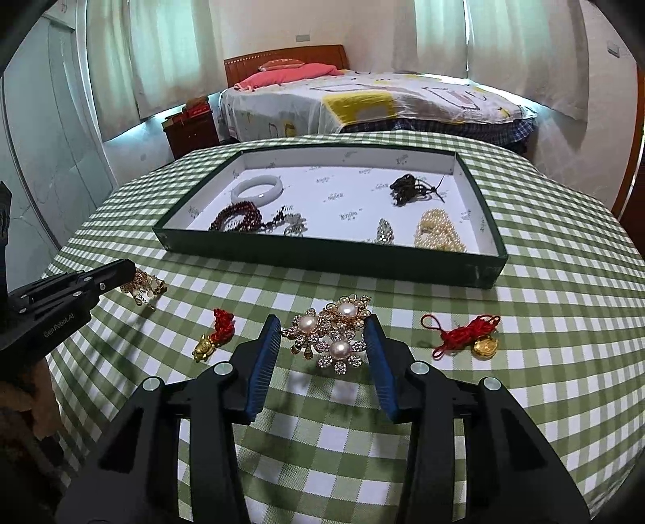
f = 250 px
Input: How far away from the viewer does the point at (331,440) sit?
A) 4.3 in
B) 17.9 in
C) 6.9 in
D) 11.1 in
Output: A
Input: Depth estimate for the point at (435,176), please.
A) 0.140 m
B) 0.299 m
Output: B
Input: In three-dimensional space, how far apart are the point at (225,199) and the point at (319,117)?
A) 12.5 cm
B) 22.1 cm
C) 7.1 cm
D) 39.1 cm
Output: D
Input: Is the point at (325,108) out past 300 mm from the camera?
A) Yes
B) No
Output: A
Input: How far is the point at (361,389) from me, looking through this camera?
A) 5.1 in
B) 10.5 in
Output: A
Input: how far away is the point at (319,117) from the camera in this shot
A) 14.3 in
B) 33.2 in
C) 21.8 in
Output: C
